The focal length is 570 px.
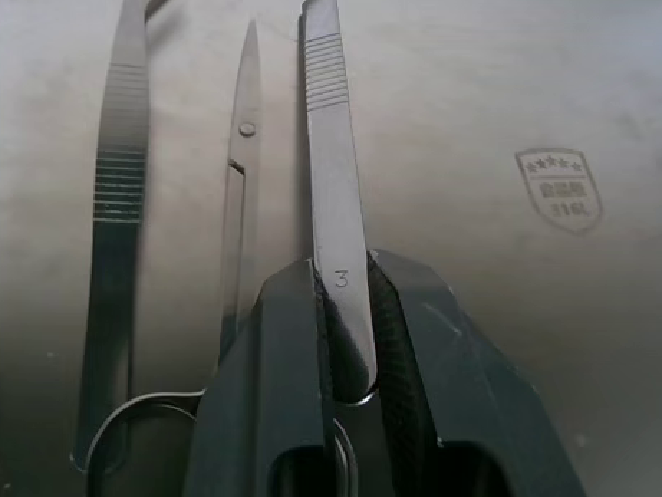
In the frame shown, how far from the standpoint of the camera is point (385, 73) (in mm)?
137

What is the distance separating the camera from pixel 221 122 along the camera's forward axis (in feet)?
0.383

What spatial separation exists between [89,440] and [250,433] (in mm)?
42

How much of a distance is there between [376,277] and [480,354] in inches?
0.88

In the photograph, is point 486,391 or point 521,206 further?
point 521,206

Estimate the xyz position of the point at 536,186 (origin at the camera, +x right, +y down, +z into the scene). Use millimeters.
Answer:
(48, -15, 136)

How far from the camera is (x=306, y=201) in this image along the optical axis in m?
0.115

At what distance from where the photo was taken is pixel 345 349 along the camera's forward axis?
0.087 metres

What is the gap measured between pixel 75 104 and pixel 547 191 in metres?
0.107

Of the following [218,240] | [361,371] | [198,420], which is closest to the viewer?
[198,420]

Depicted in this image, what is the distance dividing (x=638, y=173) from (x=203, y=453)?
13.2 centimetres

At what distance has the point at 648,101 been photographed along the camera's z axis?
0.529ft

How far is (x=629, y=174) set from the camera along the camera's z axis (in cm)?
14.6

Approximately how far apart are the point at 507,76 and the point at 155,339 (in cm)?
11.0

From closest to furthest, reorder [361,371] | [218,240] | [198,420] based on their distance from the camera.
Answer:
[198,420], [361,371], [218,240]

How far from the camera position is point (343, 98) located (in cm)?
11.0

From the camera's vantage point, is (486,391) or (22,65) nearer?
(486,391)

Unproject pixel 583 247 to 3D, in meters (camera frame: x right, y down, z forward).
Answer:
(0.057, 0.000, 0.132)

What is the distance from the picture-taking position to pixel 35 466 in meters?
0.087

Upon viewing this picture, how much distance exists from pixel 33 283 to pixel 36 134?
0.102 ft

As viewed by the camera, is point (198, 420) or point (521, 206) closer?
point (198, 420)

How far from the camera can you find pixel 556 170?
0.139 metres

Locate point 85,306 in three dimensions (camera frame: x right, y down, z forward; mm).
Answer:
(-43, 10, 97)
